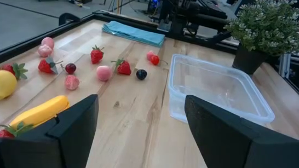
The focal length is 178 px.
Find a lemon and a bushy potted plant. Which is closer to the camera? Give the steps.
Lemon: at (1, 85), depth ~ 30.4 cm
Bushy potted plant: at (266, 25), depth ~ 45.9 cm
Comparison: 30.4 < 45.9
Closer to the camera: lemon
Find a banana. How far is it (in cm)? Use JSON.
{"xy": [39, 111], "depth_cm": 25.6}
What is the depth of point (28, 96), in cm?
32.5
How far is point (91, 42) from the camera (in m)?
0.568
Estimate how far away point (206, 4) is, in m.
1.045
